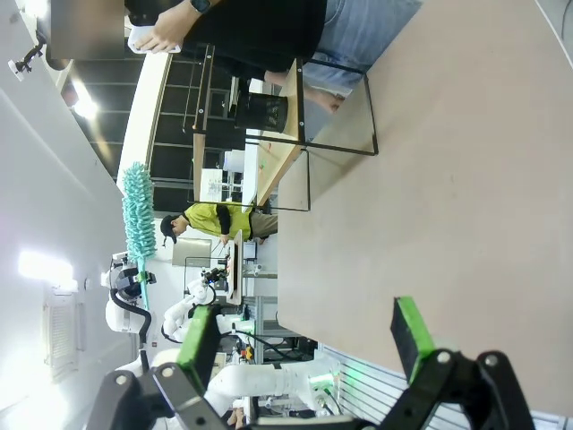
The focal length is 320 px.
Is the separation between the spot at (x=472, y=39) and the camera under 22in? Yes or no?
yes
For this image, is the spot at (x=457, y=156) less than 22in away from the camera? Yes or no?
yes
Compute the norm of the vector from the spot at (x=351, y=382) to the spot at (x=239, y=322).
approximately 69.9in
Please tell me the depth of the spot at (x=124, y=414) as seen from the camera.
approximately 3.1in
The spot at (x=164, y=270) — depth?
approximately 204.5in
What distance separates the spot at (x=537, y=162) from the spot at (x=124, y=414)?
approximately 14.9in
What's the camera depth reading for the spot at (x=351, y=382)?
approximately 35.1in
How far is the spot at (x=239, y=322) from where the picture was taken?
approximately 99.7in
